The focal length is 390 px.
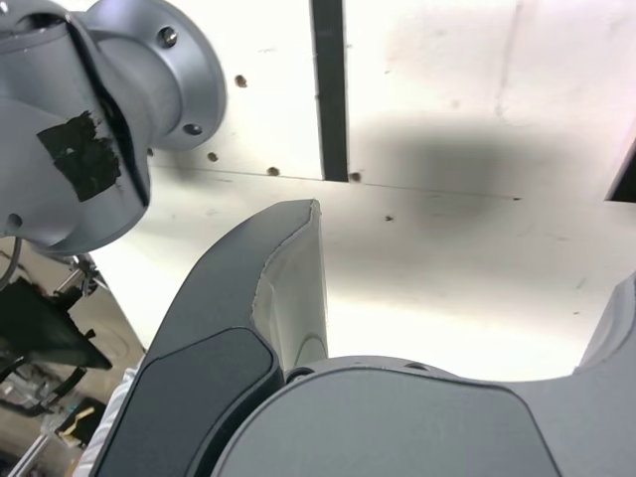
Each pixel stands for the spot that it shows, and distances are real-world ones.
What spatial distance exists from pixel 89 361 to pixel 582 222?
5.189ft

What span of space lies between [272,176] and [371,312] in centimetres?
16.7

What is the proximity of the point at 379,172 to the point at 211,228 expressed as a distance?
16.9cm

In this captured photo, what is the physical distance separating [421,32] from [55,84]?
0.615 feet

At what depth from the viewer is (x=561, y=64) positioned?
0.681 feet

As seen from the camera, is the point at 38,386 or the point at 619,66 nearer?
the point at 619,66

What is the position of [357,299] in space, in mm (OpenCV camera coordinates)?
(40, 58, 372)

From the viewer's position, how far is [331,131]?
26.8 centimetres

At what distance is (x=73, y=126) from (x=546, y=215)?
0.953 feet

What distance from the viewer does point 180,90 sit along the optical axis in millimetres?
252

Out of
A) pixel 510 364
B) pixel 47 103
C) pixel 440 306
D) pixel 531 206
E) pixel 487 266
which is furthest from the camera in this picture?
pixel 510 364

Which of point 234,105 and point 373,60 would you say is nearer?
point 373,60

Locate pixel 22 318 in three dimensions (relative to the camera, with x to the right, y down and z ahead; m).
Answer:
(-1.019, 0.276, 1.336)

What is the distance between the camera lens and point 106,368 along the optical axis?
4.789 ft

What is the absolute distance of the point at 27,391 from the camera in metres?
1.94

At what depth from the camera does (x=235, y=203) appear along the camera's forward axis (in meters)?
0.33

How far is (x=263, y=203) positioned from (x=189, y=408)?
27.0cm

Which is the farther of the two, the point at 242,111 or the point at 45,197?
the point at 242,111

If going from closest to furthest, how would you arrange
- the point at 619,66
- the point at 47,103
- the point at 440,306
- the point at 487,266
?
1. the point at 47,103
2. the point at 619,66
3. the point at 487,266
4. the point at 440,306

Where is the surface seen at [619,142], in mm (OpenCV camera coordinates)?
(178, -56, 225)

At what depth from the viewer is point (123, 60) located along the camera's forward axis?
8.69 inches

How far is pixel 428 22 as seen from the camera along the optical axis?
0.692 ft

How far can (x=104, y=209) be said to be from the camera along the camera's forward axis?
0.707 feet
